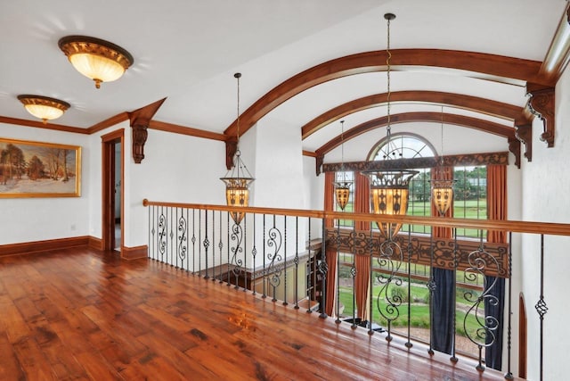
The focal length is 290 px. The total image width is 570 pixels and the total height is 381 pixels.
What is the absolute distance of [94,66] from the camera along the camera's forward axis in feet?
8.02

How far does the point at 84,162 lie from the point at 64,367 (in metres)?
4.74

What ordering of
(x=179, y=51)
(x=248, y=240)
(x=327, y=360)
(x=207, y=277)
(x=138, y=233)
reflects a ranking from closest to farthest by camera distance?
(x=327, y=360), (x=179, y=51), (x=207, y=277), (x=138, y=233), (x=248, y=240)

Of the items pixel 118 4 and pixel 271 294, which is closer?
pixel 118 4

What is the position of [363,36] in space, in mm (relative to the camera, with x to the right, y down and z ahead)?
(908, -1774, 3314)

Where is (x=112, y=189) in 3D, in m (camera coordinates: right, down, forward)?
(-3.11, -0.02, 5.20)

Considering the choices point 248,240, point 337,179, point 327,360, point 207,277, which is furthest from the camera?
point 337,179

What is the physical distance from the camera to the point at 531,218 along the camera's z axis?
454cm

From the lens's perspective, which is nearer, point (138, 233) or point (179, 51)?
point (179, 51)

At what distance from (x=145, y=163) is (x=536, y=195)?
584 cm

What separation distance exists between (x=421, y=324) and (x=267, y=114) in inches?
338

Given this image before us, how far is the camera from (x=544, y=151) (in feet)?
11.0

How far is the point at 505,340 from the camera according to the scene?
6.11 meters

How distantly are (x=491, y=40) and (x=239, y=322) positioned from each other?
3511 millimetres

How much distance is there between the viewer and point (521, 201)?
604 cm

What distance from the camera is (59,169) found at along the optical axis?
5168 mm

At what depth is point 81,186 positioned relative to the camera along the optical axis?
5457 mm

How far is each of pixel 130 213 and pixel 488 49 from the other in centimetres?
508

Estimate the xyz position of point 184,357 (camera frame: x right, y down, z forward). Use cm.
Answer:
(-67, 112, 193)

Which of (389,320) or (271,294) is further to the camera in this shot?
(271,294)

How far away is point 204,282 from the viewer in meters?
3.46

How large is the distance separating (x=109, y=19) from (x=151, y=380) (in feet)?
8.03

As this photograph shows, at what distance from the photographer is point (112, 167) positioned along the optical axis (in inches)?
207
